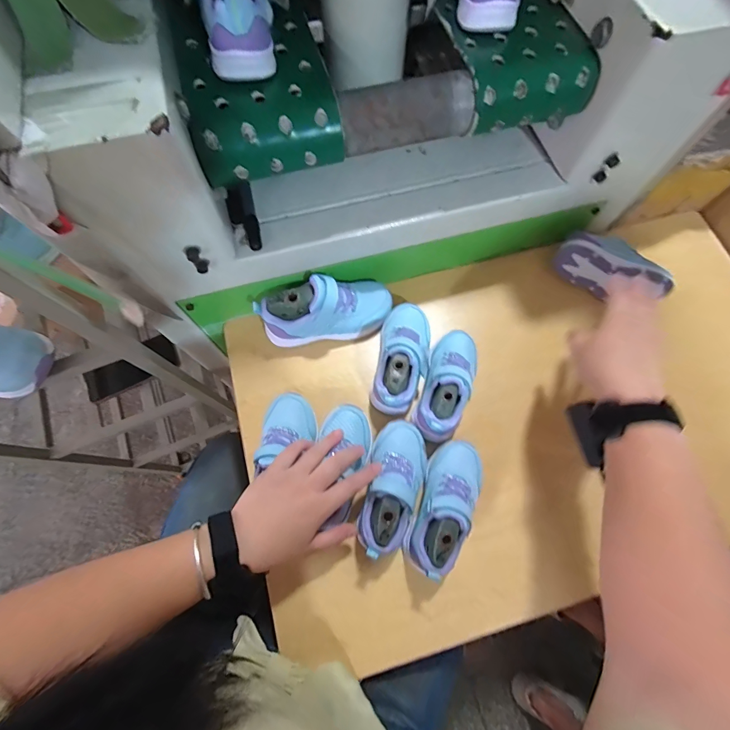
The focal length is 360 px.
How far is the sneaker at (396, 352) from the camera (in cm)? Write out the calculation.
Opposite edges: (410, 303), (392, 416)
Actual span across the view ≈ 15.2 cm
Apparent span = √((410 - 392)² + (416 - 303)²) = 114 px
Depth = focal length · actual span / apparent span = 360 · 15.2 / 114 = 48.0 cm
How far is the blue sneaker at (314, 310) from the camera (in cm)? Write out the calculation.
Opposite edges: (255, 312), (391, 296)
Actual span across the view ≈ 18.8 cm
Apparent span = √((391 - 255)² + (312 - 296)²) = 137 px
Depth = focal length · actual span / apparent span = 360 · 18.8 / 137 = 49.4 cm
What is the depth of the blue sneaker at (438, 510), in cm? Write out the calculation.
Opposite edges: (467, 442), (426, 576)
Actual span across the view ≈ 16.6 cm
Apparent span = √((467 - 426)² + (576 - 442)²) = 140 px
Depth = focal length · actual span / apparent span = 360 · 16.6 / 140 = 42.7 cm
